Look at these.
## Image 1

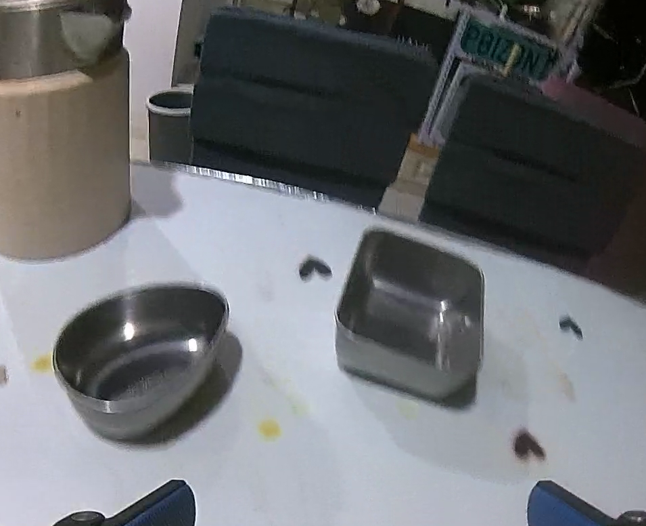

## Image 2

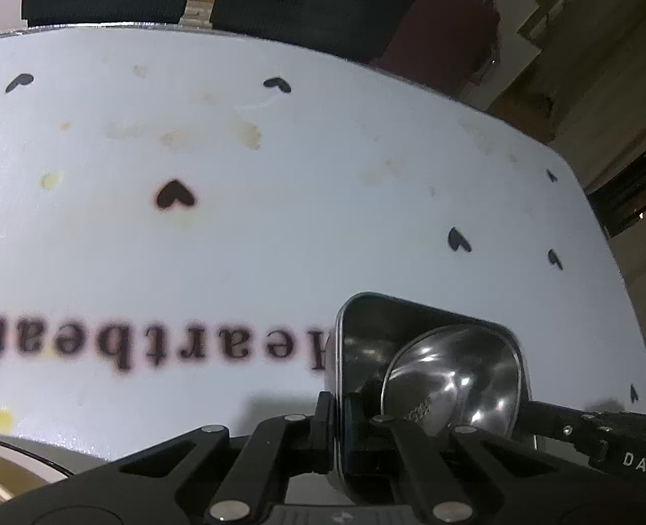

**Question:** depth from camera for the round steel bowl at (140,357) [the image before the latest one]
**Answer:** Close to 31.9 cm.

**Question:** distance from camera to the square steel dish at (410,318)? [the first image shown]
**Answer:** Roughly 42.2 cm.

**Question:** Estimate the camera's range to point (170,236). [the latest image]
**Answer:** It's about 21.8 cm away.

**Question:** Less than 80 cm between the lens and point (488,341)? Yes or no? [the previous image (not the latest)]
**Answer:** yes

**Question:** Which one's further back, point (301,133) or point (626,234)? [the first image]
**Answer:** Point (626,234) is the farther one.

